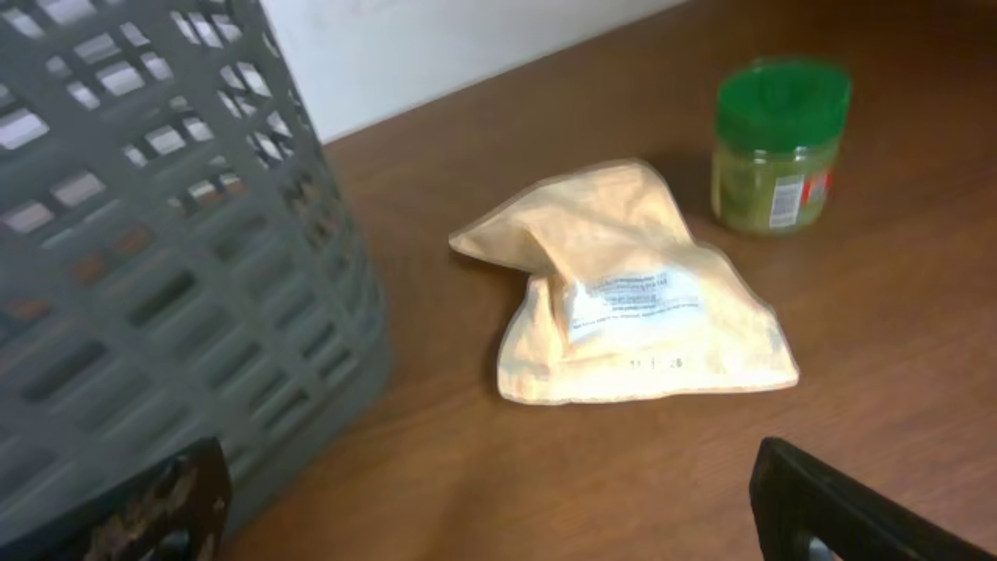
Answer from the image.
**Which way, left or right, should the laundry basket at pixel x=192, y=304 be dragged across the image to reach the small green-lidded jar?**
right

**From what you can see on screen, is the small green-lidded jar up or down from the laundry basket at pixel x=192, y=304?**
up

